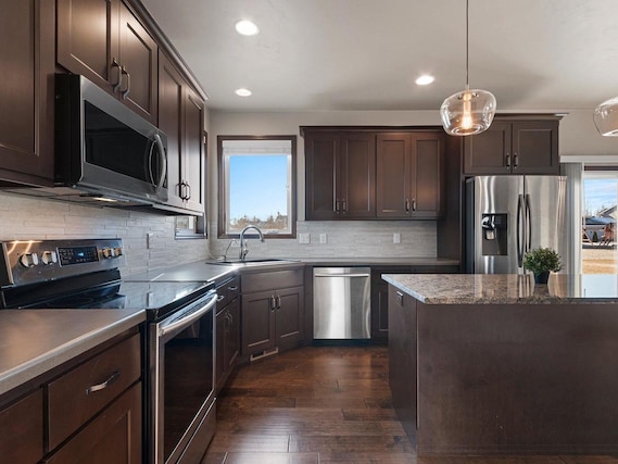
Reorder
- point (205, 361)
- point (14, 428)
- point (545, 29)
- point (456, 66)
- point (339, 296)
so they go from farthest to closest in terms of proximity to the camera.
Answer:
1. point (339, 296)
2. point (456, 66)
3. point (545, 29)
4. point (205, 361)
5. point (14, 428)

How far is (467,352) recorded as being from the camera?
175 centimetres

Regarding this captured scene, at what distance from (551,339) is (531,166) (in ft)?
7.80

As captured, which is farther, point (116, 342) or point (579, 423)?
point (579, 423)

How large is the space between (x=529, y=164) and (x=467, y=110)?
6.41 feet

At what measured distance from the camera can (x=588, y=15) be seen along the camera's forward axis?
2241 mm

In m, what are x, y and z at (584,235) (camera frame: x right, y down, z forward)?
(3.21, 0.04, 4.02)

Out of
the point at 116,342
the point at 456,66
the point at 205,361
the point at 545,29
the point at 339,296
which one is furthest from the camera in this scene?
the point at 339,296

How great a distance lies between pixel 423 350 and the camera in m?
1.75

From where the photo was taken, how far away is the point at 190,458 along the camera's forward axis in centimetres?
155

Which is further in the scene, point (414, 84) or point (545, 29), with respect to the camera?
point (414, 84)

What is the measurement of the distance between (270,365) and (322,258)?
4.62ft

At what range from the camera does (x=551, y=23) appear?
232 centimetres

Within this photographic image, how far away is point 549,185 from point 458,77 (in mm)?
1350

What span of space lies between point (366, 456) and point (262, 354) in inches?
60.9

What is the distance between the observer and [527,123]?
353 cm

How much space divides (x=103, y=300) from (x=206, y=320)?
506 millimetres

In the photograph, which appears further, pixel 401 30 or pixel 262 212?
pixel 262 212

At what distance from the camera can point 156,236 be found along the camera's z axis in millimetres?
2663

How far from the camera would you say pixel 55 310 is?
3.89 feet

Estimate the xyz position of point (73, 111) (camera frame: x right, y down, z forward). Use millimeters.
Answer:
(-821, -420, 1189)

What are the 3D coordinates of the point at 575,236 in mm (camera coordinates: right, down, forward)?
(2771, 45, 3596)

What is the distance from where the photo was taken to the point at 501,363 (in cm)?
176
